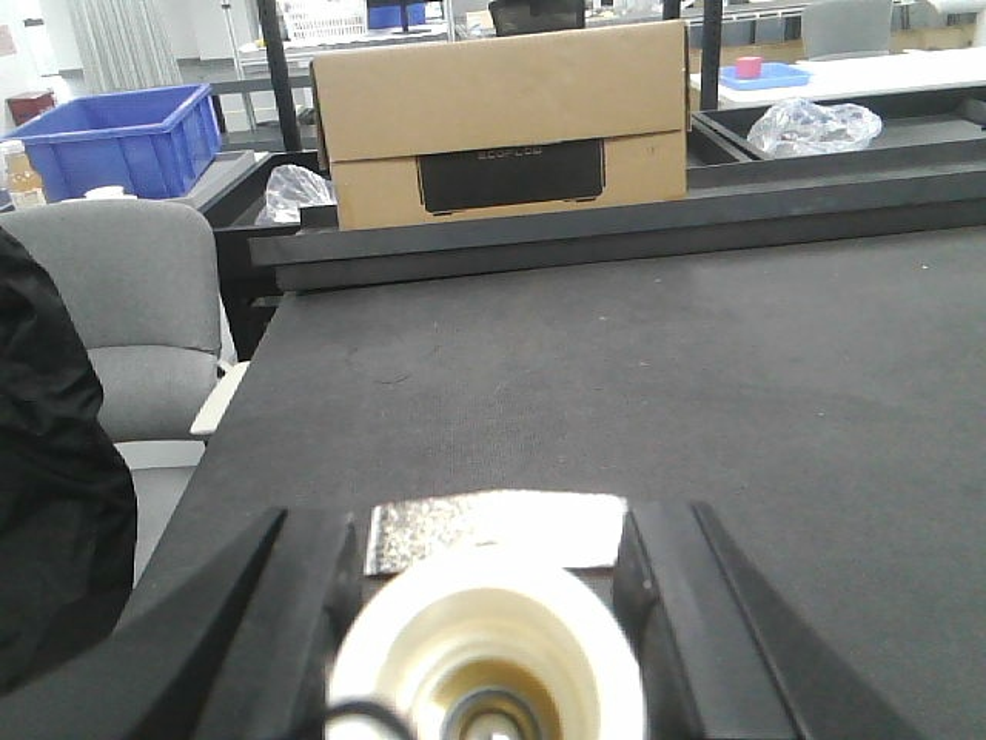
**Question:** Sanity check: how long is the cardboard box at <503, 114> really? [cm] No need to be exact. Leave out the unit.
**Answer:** 47

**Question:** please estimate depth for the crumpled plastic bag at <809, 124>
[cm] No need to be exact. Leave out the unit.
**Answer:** 173

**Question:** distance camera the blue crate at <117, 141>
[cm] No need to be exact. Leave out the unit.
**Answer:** 151

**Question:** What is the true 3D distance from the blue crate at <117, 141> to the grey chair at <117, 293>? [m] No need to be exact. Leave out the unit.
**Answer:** 0.44

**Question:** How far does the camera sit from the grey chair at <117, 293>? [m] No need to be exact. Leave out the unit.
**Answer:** 1.24

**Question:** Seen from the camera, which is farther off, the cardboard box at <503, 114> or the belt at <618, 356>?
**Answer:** cardboard box

